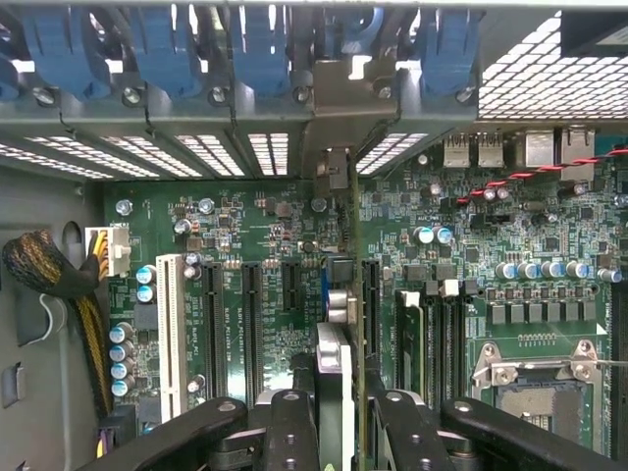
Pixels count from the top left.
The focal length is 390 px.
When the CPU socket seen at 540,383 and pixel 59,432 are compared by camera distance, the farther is the CPU socket seen at 540,383.
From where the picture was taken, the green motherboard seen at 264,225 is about 20 cm away.
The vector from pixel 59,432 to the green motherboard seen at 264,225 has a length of 13 cm.
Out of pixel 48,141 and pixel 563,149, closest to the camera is pixel 48,141.
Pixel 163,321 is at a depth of 19 cm.
